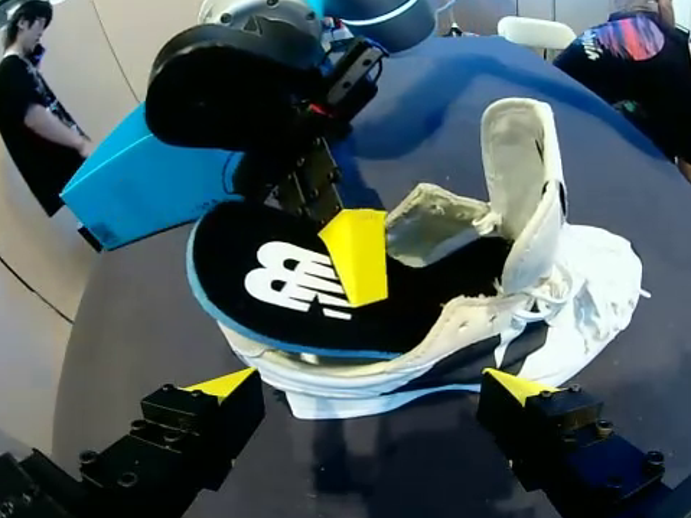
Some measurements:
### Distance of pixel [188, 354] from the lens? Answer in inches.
10.1 in

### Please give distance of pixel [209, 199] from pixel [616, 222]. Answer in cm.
47.6 cm

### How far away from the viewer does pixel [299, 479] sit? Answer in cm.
17.2 cm

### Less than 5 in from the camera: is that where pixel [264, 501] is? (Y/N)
N

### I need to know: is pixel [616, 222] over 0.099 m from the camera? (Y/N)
Y

